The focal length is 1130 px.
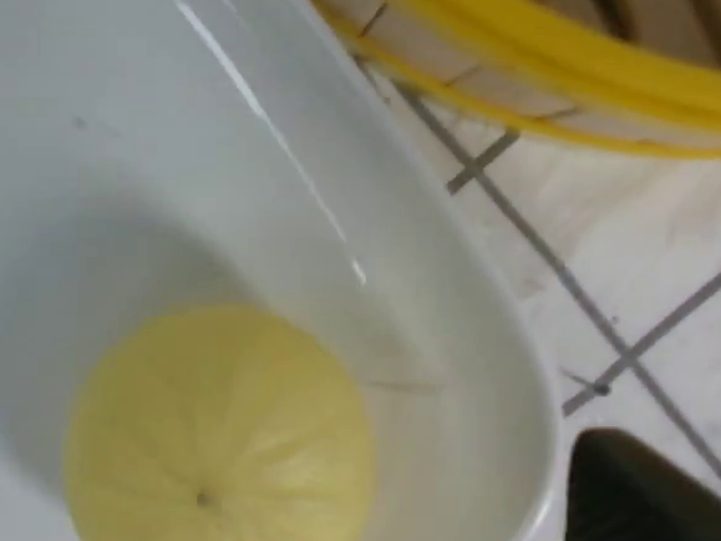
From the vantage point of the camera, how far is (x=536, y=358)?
205mm

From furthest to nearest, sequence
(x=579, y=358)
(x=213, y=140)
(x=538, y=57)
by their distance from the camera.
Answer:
(x=579, y=358), (x=213, y=140), (x=538, y=57)

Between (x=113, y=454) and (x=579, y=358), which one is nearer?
(x=113, y=454)

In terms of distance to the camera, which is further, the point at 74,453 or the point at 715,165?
the point at 715,165

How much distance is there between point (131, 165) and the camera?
216 mm

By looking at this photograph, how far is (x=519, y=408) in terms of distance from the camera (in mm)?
207

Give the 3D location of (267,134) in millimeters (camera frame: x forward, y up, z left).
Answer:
(214, 26, 18)

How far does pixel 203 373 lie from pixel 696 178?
0.367ft

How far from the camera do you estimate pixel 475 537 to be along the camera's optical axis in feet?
0.683

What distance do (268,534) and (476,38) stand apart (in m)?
0.087

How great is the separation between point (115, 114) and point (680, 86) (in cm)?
10.4

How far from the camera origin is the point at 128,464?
0.185m

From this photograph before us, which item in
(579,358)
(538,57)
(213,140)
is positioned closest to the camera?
(538,57)

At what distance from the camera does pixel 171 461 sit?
183 mm

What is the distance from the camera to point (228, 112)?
0.214 meters

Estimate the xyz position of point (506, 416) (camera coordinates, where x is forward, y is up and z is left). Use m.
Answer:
(0.208, -0.026, -0.026)

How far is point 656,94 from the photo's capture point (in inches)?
6.51

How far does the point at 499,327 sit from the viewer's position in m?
0.207

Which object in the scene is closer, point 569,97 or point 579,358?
point 569,97

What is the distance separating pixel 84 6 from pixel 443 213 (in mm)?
79

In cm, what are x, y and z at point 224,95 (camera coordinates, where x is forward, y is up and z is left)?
(21.4, 3.4, 2.6)

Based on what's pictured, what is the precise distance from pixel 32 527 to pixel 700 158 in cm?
15.1

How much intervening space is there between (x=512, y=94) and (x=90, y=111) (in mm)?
80
